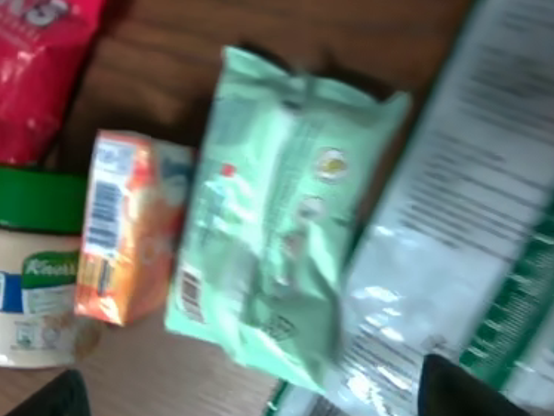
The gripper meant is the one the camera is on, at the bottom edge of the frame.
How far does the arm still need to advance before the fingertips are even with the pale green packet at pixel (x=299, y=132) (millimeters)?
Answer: I'd say 114 mm.
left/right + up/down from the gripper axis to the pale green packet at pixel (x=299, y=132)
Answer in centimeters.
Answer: Move the gripper 2.2 cm right and 2.8 cm up.
